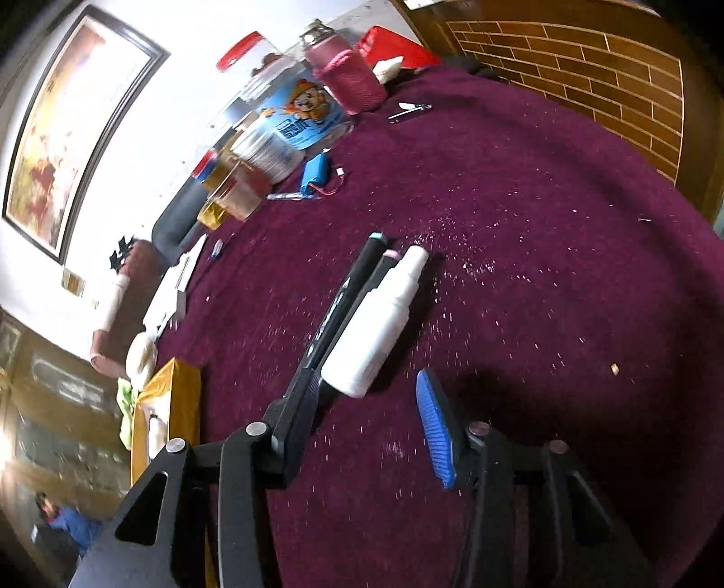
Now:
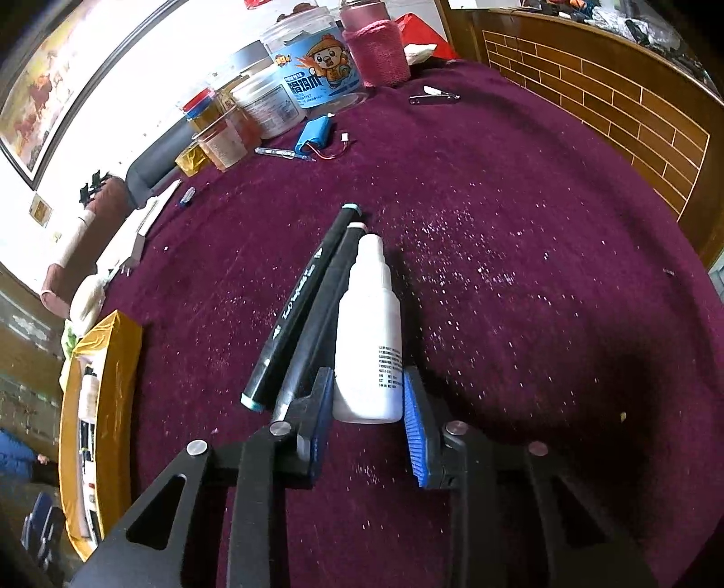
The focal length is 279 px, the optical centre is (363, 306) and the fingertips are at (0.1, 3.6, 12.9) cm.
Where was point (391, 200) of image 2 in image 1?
[387, 221]
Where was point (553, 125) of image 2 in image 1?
[514, 108]
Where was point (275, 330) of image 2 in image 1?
[309, 349]
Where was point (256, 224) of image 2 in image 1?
[281, 263]
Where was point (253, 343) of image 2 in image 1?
[296, 363]
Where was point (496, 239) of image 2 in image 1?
[475, 235]
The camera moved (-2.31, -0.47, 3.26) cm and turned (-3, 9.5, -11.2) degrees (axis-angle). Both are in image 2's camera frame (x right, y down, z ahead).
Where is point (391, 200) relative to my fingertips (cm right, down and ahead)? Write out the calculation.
Match in image 1: (387, 221)
Lens distortion: small
Corrected for the turn = (387, 221) rotated by (3, -9.5, 11.2) degrees = (359, 207)
Disparity in x = 359 - 391 = -32 px
Pixels from centre = 359 - 363 = -4 px
Depth = (focal length * move right - pixels from centre * move ahead) / disparity = (279 * (-2.31) - (-4) * 3.26) / (-32) = (-644.49 - (-13.04)) / (-32) = -631.45 / (-32) = 19.7 cm
Right of the camera ≈ 2.1 cm
Down from the camera ≈ -7.9 cm
From the fingertips = (right, down, depth) - fingertips = (2.1, -7.9, 19.7) - (0.1, 3.6, 12.9) = (2.0, -11.5, 6.8) cm
Between the fingers? no
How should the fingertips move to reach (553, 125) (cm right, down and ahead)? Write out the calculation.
Match in image 1: (514, 108)
Lens distortion: too large to triangulate
Estimated depth ≈ 16.7 cm
Right of the camera ≈ 17.2 cm
Down from the camera ≈ -16.5 cm
From the fingertips = (right, down, depth) - fingertips = (17.2, -16.5, 16.7) - (0.1, 3.6, 12.9) = (17.1, -20.1, 3.8) cm
Between the fingers? no
